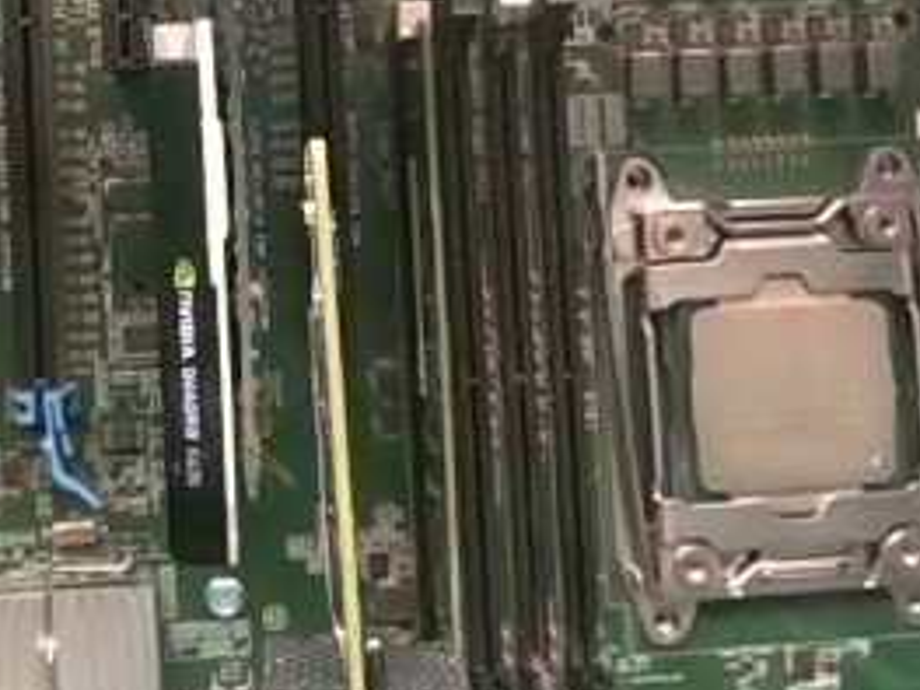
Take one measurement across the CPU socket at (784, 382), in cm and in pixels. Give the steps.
Actual span ≈ 8.3 cm
Edge pixels: (780, 200), (790, 592)
Span in the image = √((790 - 780)² + (592 - 200)²) = 392 px
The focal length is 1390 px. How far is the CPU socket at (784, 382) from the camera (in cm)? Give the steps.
Depth = focal length × actual span / span in the image = 1390 × 8.3 / 392 = 29.4 cm
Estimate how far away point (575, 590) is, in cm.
29.1
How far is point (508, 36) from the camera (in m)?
0.292
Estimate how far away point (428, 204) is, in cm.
29.3
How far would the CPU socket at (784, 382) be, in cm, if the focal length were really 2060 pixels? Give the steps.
Depth = focal length × actual span / span in the image = 2060 × 8.3 / 392 = 43.6 cm
